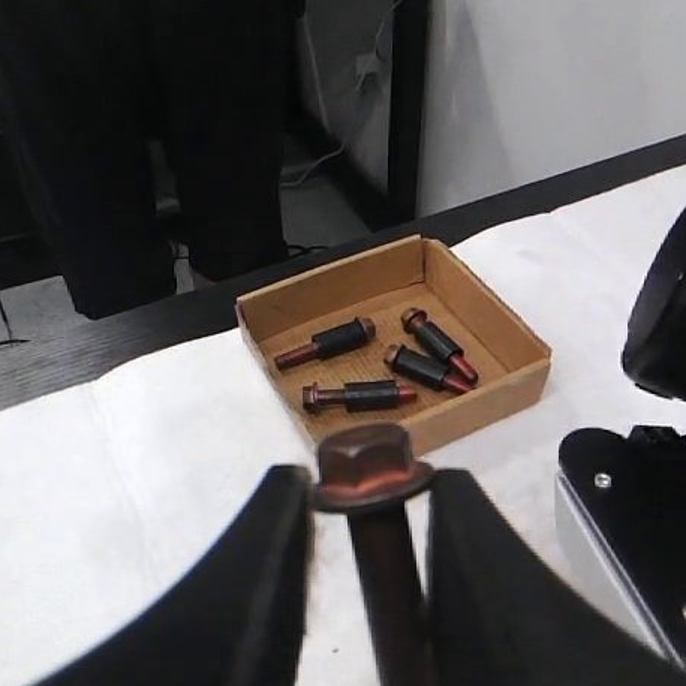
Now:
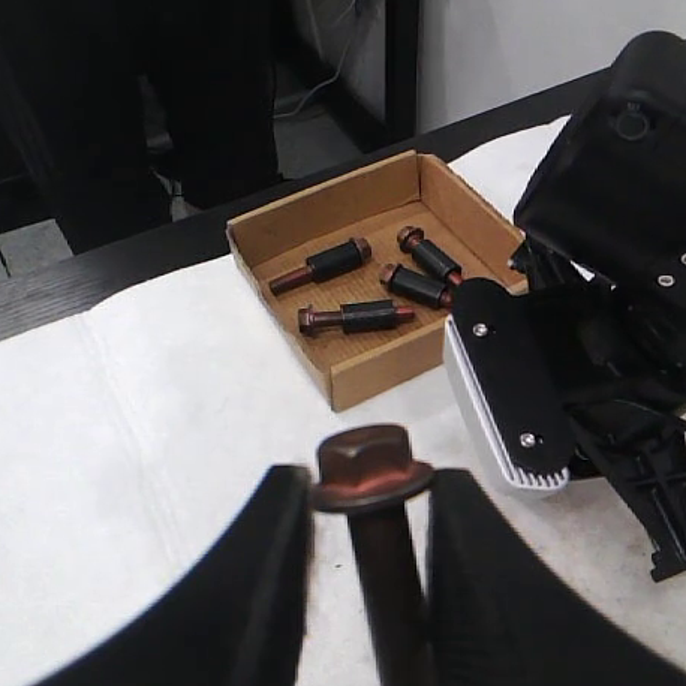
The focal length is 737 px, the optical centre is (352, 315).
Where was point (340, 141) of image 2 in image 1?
[344, 212]
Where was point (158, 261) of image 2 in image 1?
[166, 332]
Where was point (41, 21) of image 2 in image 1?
[63, 95]
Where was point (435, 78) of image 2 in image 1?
[437, 156]
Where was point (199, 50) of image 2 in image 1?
[213, 125]
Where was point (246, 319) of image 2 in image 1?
[250, 394]
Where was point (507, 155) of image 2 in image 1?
[508, 240]
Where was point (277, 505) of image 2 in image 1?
on the gripper
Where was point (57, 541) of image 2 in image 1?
[52, 617]
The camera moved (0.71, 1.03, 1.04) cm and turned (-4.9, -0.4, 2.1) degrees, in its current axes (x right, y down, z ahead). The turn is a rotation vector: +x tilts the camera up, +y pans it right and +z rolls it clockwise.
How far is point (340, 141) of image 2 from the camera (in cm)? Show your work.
Same point in image 1: (344, 212)
Lens distortion: small
Corrected for the turn = (344, 212) rotated by (4.9, 0.4, -2.1) degrees = (344, 147)
Disparity in y = 147 − 141 = 6 px, too small to triangulate
Estimated depth ≈ 188.8 cm
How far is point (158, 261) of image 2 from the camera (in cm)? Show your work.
Same point in image 1: (166, 332)
Lens distortion: small
Corrected for the turn = (166, 332) rotated by (4.9, 0.4, -2.1) degrees = (171, 276)
Disparity in y = 276 − 261 = 15 px
Pixels from centre = 276 − 315 = -39 px
Depth = (focal length × move down − pixels from centre × move ahead) ÷ disparity = (737 × 1.03 − (-39) × 1.04) ÷ 15 = (759.11 − (-40.56)) ÷ 15 = 799.67 ÷ 15 = 53.3 cm
